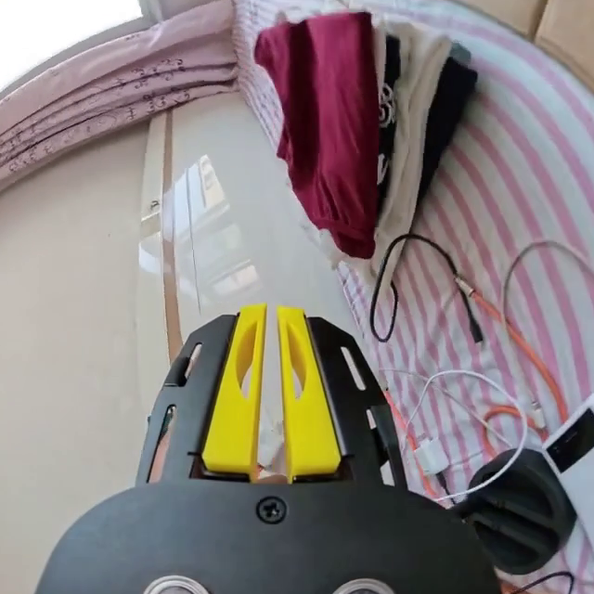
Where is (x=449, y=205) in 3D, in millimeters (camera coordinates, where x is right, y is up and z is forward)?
(269, 159, 404)

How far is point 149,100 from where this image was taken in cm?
133.2

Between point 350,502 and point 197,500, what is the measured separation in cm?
3.5

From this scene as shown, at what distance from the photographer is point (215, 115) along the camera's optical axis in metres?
1.34

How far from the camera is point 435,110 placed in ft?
1.06

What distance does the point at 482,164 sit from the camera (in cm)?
31.2

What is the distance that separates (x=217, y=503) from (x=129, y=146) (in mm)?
2055

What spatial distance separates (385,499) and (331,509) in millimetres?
13

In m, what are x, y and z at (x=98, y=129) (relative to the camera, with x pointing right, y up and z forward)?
(-1.393, 1.257, 1.321)

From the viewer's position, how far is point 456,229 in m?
0.41

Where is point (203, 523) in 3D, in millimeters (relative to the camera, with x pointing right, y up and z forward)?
(-18, -48, 40)

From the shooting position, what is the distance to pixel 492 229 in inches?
13.25

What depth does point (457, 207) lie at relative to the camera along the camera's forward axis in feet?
1.28

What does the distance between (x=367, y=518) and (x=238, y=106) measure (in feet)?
6.04

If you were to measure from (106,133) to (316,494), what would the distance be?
2.36 m

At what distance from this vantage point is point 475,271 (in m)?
0.39

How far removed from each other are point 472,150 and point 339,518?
0.47 m

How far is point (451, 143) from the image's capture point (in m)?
0.35
